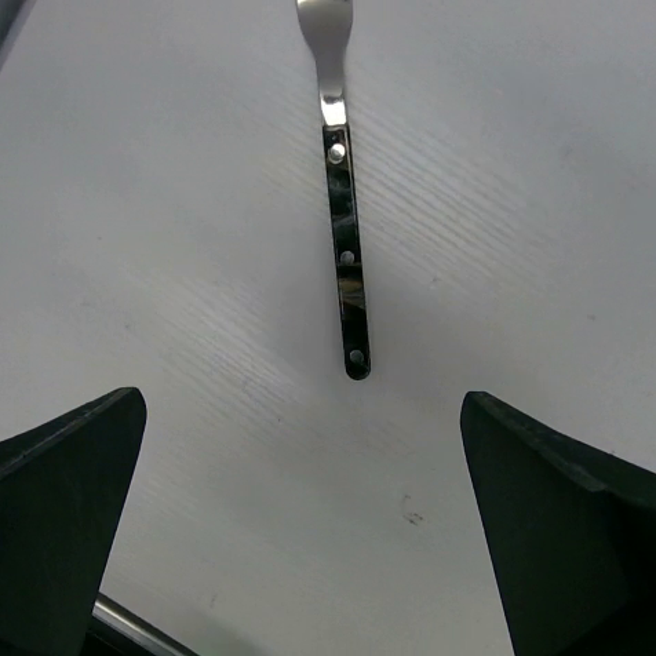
How far must the end effector move forward until its tips are level with the dark handle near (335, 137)? Roughly is fine.
Answer:
Roughly 137 mm.
Is the dark handle leftward or rightward of the gripper?
Answer:
Right.
